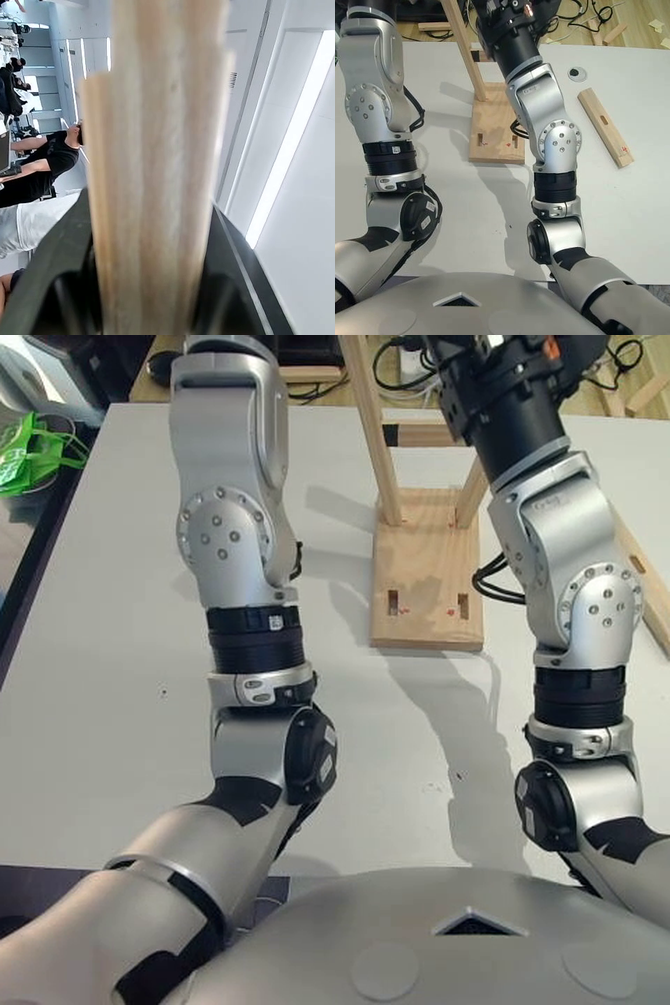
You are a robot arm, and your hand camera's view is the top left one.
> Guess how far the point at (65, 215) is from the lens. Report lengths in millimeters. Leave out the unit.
65
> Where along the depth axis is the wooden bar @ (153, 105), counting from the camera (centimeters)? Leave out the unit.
5
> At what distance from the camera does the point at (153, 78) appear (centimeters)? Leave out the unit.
5
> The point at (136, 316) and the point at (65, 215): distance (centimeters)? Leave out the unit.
4
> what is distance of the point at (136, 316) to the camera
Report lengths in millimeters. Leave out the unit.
63
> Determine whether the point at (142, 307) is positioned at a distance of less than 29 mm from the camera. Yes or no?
No
